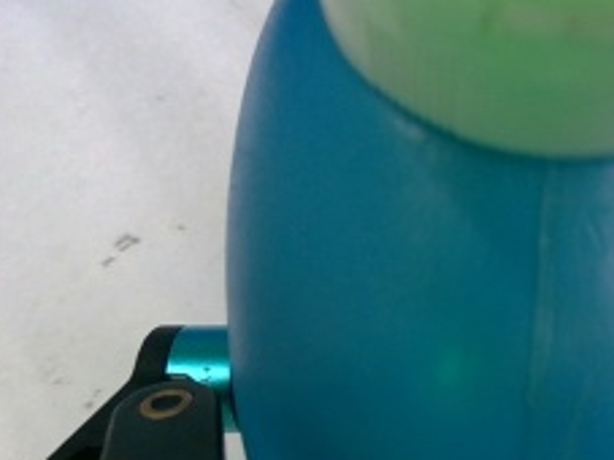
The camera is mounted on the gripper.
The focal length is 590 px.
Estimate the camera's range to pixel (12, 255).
9.6 inches
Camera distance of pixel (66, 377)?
8.7 inches
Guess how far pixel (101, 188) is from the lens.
9.8 inches
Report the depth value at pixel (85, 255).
9.4 inches
